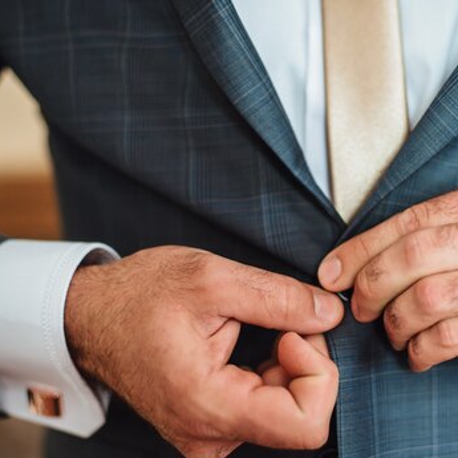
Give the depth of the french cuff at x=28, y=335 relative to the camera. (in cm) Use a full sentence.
The image puts the french cuff at x=28, y=335 at a depth of 52.5 centimetres.
